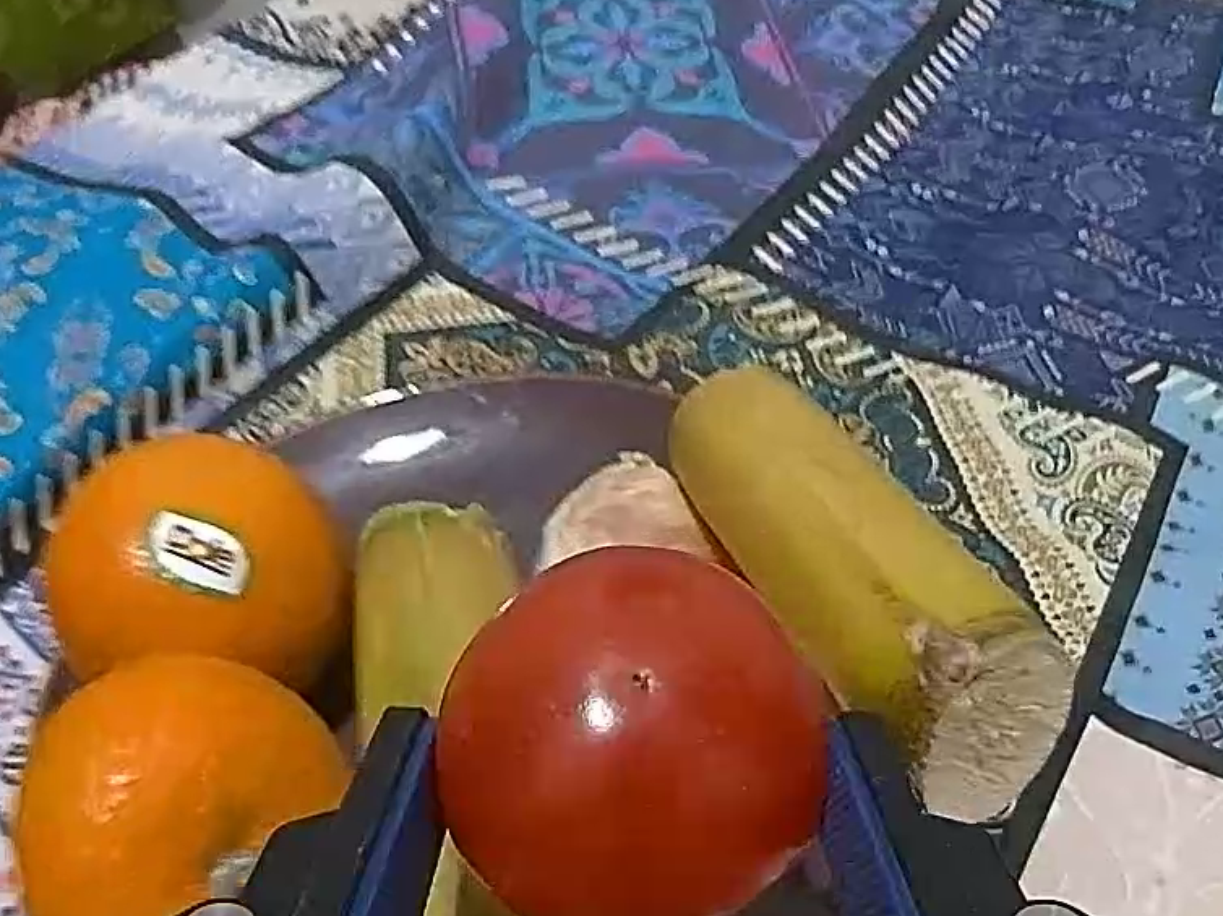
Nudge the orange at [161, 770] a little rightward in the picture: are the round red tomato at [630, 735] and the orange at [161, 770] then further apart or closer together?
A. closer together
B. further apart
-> A
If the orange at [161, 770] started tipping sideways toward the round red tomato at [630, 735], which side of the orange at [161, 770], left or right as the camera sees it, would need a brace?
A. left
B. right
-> B
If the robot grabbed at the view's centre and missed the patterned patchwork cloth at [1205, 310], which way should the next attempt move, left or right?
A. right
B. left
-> A
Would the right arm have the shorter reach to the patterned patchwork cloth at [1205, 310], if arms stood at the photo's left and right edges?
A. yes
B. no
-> A
